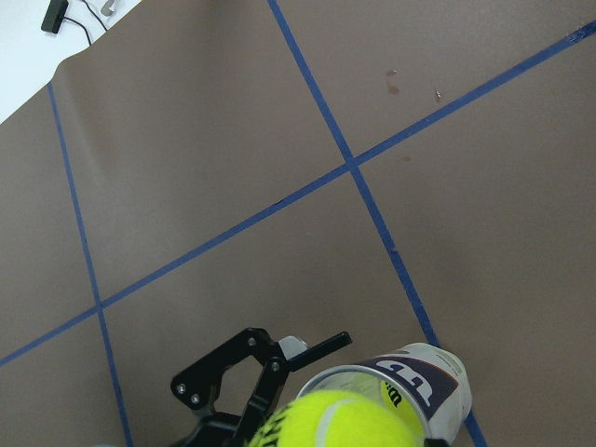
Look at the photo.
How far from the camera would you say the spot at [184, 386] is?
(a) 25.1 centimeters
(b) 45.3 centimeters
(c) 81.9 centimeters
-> a
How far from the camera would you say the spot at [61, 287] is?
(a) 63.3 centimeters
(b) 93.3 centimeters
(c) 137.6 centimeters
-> a
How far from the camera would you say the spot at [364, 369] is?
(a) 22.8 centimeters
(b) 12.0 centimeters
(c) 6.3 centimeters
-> a
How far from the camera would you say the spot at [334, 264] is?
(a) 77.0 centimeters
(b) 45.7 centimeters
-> b
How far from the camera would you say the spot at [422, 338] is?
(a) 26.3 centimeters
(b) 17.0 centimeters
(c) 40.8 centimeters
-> c
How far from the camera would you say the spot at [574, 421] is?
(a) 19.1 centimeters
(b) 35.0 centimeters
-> b
